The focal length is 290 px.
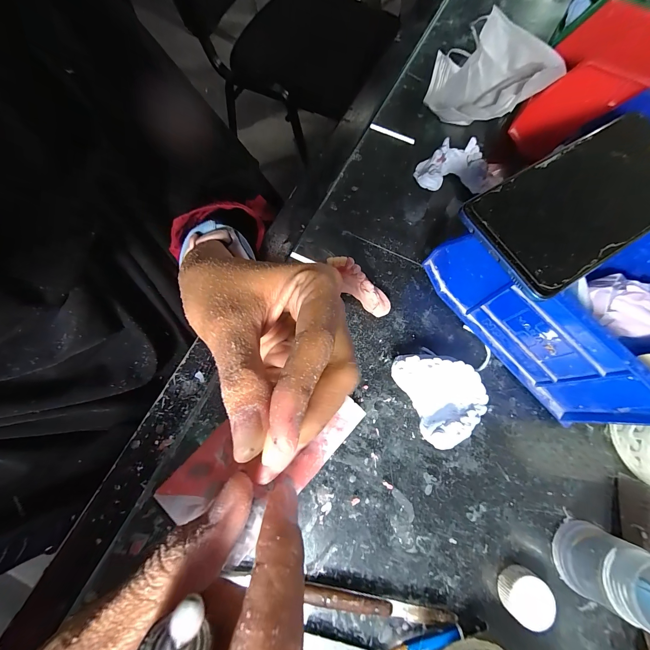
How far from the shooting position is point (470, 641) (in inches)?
7.17

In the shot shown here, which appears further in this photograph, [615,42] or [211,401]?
[615,42]

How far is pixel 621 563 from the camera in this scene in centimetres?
16.8

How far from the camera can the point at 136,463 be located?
0.703 feet

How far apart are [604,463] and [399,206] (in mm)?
274

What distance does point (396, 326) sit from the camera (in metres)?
0.251

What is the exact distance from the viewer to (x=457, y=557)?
0.664 ft

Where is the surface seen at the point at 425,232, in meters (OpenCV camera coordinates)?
(0.098, -0.090, 0.280)

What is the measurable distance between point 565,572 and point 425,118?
42.3 cm

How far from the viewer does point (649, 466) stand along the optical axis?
8.09 inches

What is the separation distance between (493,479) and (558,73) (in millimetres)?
337

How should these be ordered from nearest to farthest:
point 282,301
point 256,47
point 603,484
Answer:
1. point 282,301
2. point 603,484
3. point 256,47

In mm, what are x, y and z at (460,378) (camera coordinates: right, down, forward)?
(101, 40, 216)

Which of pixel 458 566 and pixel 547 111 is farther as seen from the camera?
pixel 547 111

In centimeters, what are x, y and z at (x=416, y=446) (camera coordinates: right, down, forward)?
(7.1, 9.4, 22.2)

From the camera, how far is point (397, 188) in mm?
294

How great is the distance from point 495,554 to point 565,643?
6.2cm

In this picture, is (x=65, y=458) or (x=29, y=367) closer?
(x=29, y=367)

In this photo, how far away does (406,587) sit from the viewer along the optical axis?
19.6 cm

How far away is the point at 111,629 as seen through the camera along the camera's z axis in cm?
7.6

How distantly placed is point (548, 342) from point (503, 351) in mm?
44

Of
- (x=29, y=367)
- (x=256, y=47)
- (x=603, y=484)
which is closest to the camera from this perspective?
(x=29, y=367)

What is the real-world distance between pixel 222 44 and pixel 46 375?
2.046 metres
